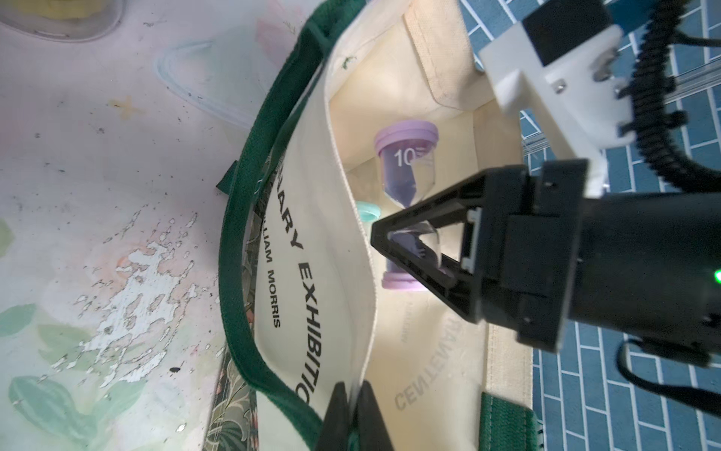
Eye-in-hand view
How far away is the purple hourglass at (406,156) from the hand's fingertips?

131 mm

